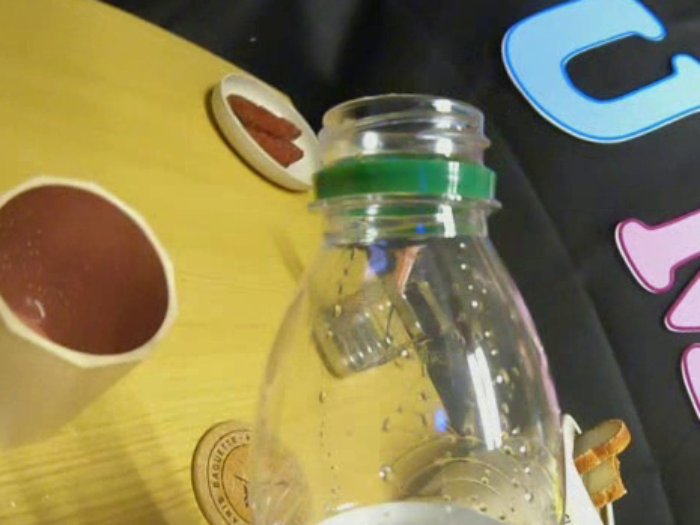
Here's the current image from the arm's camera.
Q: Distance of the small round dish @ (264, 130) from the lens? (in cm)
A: Looks like 67.5 centimeters.
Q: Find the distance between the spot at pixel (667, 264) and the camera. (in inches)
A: The camera is 22.2 inches from the spot at pixel (667, 264).
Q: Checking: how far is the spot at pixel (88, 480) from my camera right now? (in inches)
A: Approximately 7.9 inches.
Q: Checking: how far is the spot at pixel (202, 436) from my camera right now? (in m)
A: Estimated at 0.278 meters.
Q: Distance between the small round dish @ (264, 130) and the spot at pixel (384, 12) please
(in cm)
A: Looks like 40.6 centimeters.
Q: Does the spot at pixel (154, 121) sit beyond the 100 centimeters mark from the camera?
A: no
